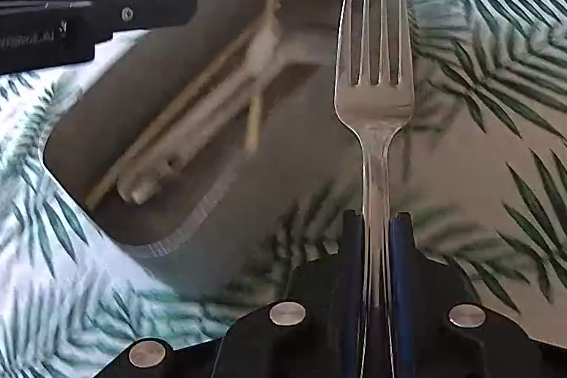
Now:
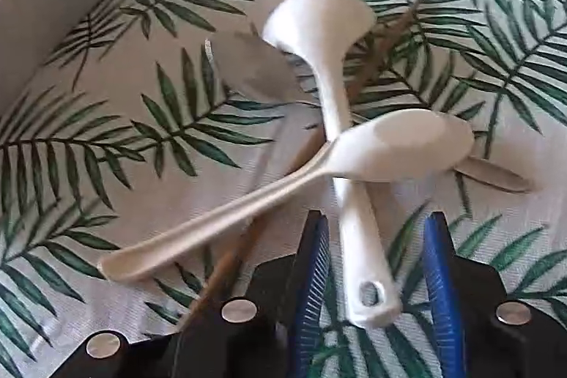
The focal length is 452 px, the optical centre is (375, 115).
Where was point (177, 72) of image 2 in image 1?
[536, 181]
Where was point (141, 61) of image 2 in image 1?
[487, 160]
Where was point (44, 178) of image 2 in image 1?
hidden
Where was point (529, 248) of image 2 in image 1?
out of view
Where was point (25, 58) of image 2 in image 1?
[330, 135]
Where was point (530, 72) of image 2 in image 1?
out of view
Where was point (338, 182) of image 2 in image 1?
out of view
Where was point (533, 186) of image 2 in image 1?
out of view
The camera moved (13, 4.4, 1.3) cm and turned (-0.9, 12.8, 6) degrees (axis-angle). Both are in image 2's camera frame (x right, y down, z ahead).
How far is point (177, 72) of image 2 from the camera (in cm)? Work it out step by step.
Match in image 1: (536, 181)
Lens distortion: too large to triangulate
Depth ≈ 20.8 cm
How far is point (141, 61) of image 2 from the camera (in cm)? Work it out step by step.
Match in image 1: (487, 160)
Lens distortion: too large to triangulate
Depth ≈ 21.3 cm
